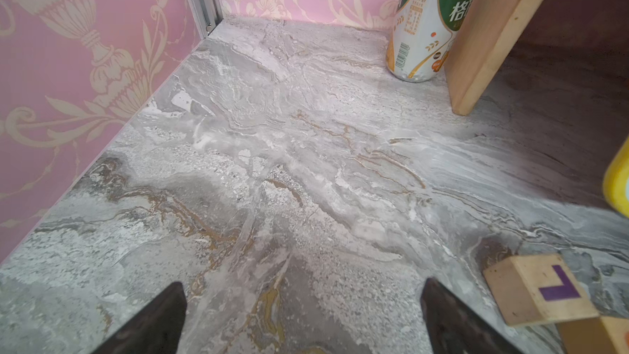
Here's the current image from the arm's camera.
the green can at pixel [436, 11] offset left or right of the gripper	Right by 0.121 m
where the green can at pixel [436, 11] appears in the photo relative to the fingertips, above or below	Above
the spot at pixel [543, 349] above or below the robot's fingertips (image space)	Below
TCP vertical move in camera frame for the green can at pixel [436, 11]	Up
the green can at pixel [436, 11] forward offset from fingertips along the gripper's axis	0.189 m
